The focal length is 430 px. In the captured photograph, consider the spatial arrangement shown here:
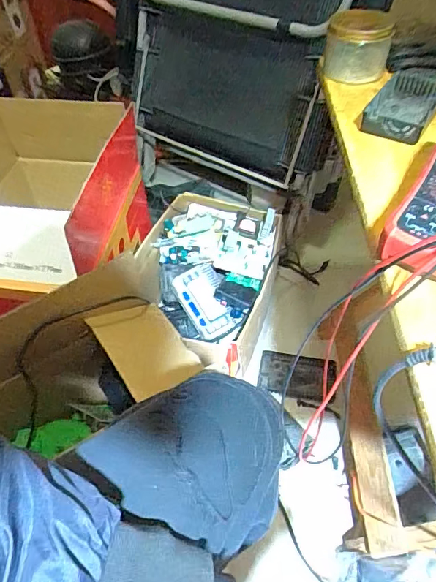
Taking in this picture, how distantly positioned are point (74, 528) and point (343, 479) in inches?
25.19

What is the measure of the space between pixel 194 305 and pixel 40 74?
3.486 ft

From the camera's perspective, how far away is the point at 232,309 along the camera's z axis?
811 mm

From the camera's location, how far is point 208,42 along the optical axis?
93.3 centimetres

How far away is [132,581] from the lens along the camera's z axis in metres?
0.256

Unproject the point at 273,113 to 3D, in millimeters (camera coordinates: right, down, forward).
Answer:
(119, -376, 937)

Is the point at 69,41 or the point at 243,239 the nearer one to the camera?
the point at 243,239

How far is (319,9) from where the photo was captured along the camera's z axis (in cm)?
102.0

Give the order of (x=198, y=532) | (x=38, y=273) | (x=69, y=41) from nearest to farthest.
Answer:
(x=198, y=532) < (x=38, y=273) < (x=69, y=41)

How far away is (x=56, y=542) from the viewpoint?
0.246 metres

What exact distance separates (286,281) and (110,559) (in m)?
0.882

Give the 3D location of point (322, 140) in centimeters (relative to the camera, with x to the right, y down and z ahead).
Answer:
(21.6, -31.2, 91.1)

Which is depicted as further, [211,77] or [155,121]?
[155,121]

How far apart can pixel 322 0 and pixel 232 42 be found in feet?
0.862

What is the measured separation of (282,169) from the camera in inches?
38.74

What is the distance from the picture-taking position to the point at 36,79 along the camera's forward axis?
4.745ft

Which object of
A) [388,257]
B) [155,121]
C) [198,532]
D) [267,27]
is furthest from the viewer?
[155,121]

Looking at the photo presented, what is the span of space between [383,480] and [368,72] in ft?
1.931

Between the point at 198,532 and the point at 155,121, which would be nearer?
the point at 198,532

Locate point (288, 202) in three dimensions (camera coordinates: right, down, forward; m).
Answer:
(0.172, -0.214, 1.065)

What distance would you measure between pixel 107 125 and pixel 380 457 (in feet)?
2.584

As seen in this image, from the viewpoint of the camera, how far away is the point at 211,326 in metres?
0.821

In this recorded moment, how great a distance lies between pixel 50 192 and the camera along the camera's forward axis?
1.017 m
